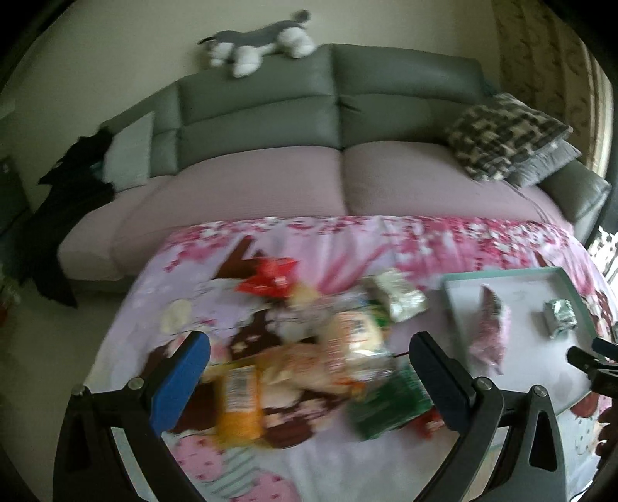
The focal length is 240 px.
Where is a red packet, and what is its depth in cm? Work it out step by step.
Position in the image: (270, 278)
Edges: (263, 297), (274, 258)
Size in pixels = sqrt((274 - 263)^2 + (297 - 258)^2) = 41 px
Real size: about 5.3 cm
Depth = focal length * real size / size in pixels = 240 * 5.3 / 41 = 31.0 cm
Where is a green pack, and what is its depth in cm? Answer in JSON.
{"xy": [389, 406], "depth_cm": 17.9}
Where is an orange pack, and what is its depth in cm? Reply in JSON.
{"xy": [237, 402], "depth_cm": 18.7}
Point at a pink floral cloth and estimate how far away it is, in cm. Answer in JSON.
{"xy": [405, 239], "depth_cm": 38.6}
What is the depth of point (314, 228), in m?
0.43
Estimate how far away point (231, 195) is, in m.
0.61
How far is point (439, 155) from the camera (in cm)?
64.4
